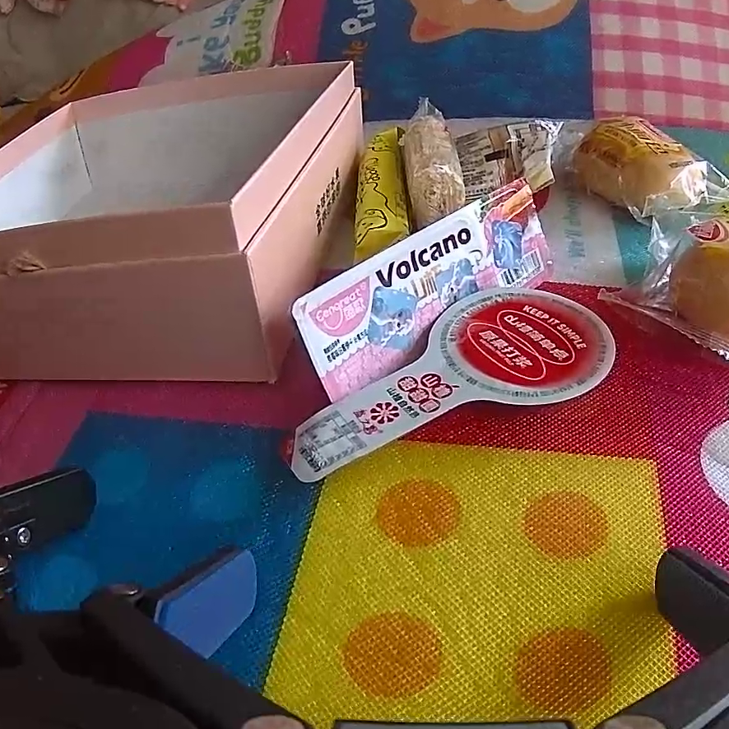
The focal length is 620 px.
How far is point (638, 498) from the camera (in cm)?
17.4
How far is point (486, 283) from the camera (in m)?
0.230
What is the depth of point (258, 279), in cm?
18.4
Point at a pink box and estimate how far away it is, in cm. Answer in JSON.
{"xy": [146, 234], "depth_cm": 16.8}
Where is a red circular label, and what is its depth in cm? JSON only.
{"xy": [521, 342], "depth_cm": 20.1}
